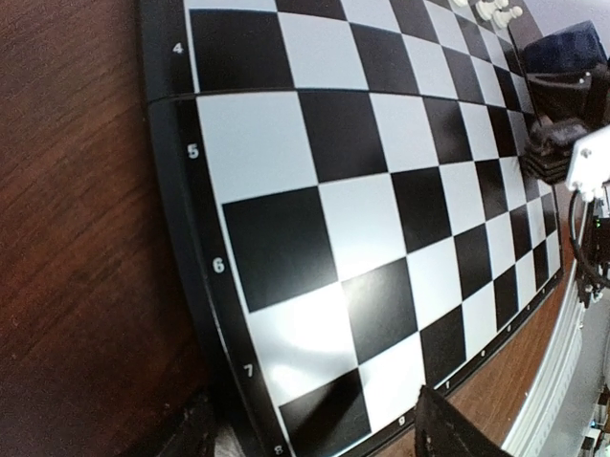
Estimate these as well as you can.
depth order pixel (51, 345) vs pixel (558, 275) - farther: Pixel (558, 275)
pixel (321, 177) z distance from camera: 107 millimetres
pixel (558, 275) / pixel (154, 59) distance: 322 millimetres
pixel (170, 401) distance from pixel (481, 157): 184 millimetres
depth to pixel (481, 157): 158 millimetres
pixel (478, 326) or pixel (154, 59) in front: Pixel (154, 59)
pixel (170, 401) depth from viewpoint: 87 millimetres
